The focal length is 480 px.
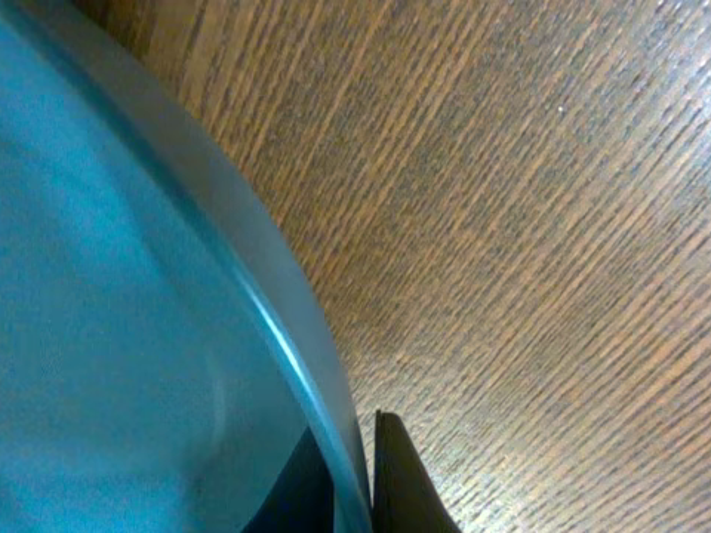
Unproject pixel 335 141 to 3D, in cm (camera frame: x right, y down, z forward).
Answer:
(-0.4, -2.2, 8.6)

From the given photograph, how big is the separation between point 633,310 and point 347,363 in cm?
5.8

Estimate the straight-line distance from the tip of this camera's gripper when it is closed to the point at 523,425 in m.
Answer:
0.042

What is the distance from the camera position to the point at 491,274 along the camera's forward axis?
0.093 m

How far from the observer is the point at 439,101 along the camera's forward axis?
8.1cm

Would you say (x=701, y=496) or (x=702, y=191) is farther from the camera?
(x=701, y=496)

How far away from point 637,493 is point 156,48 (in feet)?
0.454

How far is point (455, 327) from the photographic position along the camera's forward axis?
99 mm

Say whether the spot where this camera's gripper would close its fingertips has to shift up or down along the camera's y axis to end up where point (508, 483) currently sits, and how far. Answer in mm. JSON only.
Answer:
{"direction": "down", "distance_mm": 18}

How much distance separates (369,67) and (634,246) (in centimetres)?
5.7

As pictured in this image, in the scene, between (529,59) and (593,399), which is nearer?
(529,59)

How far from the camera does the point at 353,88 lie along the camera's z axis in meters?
0.081

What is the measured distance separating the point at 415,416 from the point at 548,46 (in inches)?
3.12

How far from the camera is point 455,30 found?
7.6 centimetres

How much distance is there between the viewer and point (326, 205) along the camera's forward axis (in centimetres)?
9.1

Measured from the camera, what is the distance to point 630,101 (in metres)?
0.077

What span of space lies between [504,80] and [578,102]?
1.3 centimetres

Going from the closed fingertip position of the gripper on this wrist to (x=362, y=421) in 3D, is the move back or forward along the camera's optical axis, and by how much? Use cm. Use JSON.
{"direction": "forward", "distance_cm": 1.8}

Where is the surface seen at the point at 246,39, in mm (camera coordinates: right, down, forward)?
(-18, -38, 80)

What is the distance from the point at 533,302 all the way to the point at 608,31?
0.048m

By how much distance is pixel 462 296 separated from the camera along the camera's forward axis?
0.314ft

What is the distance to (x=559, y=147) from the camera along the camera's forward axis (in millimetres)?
82

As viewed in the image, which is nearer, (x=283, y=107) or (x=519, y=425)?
(x=283, y=107)

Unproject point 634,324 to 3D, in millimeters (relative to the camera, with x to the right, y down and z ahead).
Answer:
(54, 11, 94)

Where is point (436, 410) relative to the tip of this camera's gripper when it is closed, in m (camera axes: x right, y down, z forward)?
(0.021, -0.002, 0.014)
